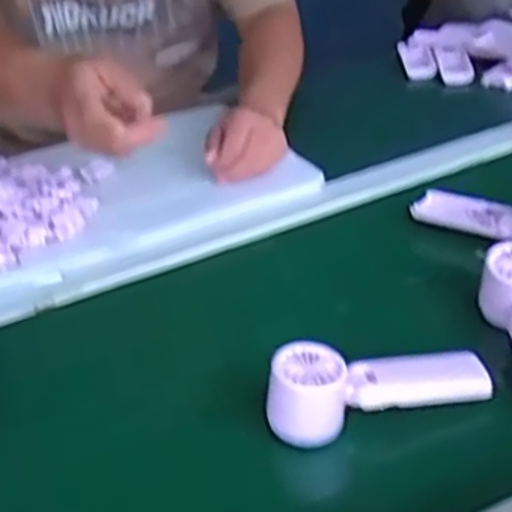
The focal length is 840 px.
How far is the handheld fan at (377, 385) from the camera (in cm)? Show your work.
Opposite edges: (267, 383), (491, 398)
True size ≈ 16.8 cm
Apparent size = √((491 − 267)² + (398 − 383)²) = 225 px
Depth = focal length × true size ÷ apparent size = 840 × 16.8 ÷ 225 = 62.7 cm
